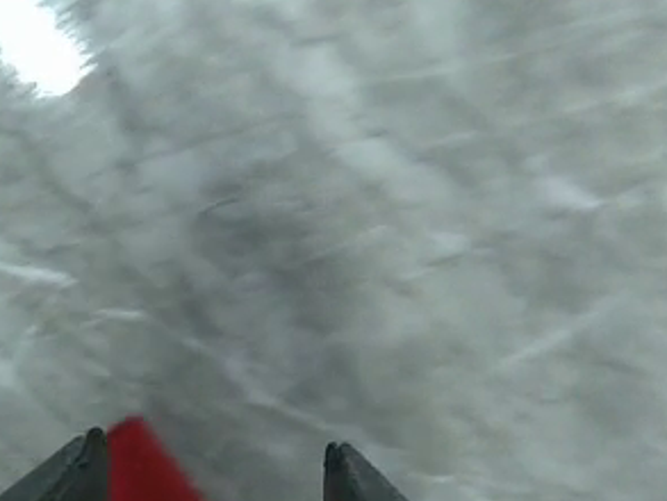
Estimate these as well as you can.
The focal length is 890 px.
The range from the camera to the spot at pixel column 661, row 21 is 19 cm.
Measured from the camera, the spot at pixel column 508, row 242 is 19 cm away.
The spot at pixel column 192, row 497 has a depth from the camera of 18 cm.
A string stretched from the spot at pixel column 615, row 117 to the spot at pixel column 249, row 265 would measure 8 cm.
